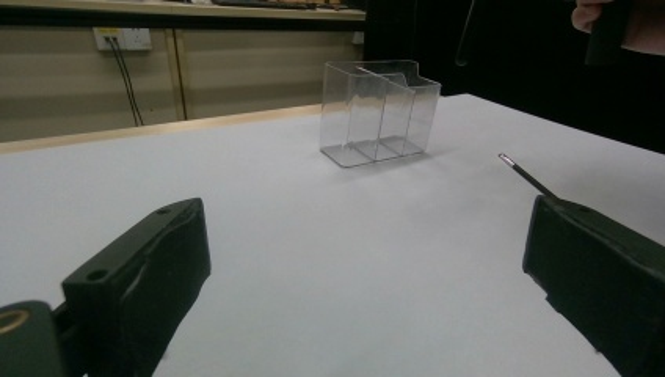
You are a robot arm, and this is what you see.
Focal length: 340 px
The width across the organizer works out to 0.130 metres.
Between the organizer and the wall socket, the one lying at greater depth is the wall socket.
